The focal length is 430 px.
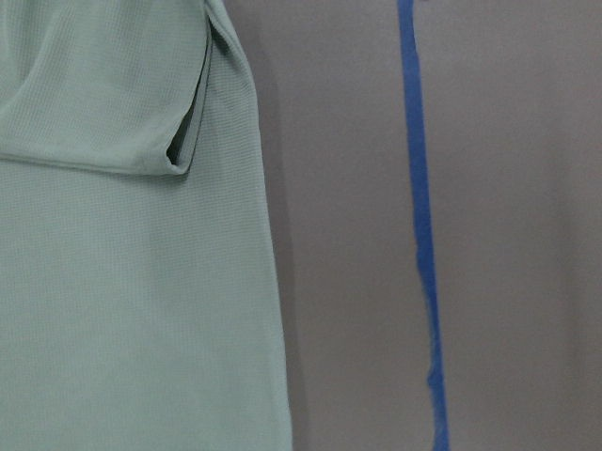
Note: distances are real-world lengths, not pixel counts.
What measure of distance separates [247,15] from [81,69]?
0.365 ft

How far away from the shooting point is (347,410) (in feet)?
0.83

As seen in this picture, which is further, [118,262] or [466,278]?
[118,262]

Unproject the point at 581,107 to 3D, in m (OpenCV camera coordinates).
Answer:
(0.155, -0.065, 0.240)

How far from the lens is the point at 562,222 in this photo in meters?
0.24

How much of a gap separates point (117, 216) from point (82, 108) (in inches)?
2.86

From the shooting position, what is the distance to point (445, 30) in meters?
0.25

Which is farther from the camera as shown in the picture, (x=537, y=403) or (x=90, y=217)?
(x=90, y=217)

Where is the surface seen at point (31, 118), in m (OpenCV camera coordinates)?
(-0.173, -0.067, 0.277)

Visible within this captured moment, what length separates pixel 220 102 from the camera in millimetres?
265

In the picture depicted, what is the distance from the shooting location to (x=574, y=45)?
9.50 inches

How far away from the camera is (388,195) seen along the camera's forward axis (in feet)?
0.83

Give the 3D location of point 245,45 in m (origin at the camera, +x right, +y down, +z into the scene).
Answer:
(-0.034, -0.109, 0.265)

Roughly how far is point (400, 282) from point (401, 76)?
11.9cm

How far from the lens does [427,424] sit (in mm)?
246

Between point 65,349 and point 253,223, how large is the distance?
14.5cm

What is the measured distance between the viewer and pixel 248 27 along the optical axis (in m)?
0.27

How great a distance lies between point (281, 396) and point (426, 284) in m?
0.10

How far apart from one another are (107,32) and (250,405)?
0.808 ft

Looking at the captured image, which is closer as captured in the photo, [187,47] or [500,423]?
[500,423]

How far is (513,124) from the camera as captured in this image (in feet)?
0.80
